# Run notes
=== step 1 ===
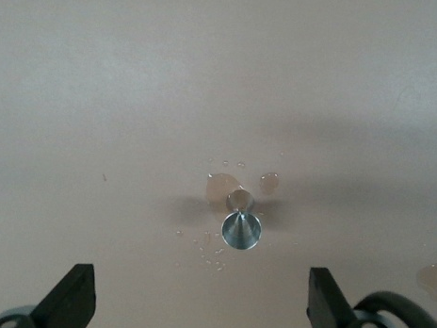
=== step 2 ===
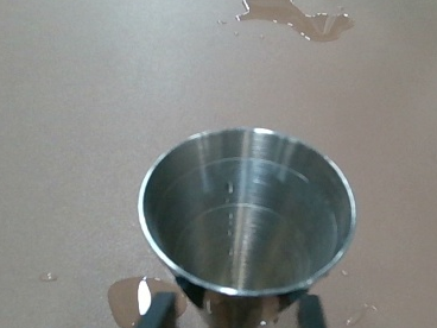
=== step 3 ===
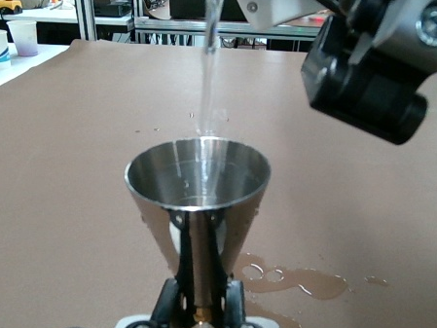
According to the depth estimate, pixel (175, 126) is 64.1 cm from the camera.
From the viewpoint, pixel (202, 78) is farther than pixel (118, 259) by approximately 55.2 cm.
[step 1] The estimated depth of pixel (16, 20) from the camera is 51.3 cm.
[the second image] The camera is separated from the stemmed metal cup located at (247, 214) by 13.0 cm.
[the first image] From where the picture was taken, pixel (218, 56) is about 51.4 cm away.
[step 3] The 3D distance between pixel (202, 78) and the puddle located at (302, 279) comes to 65.6 cm.
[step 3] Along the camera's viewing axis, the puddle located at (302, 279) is 33.5 cm out.
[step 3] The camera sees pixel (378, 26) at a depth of 14.9 cm.
